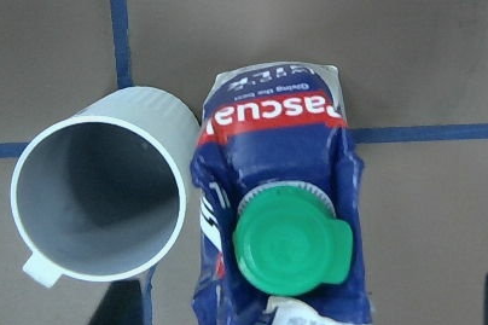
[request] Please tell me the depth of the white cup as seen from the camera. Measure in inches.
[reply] 13.6 inches
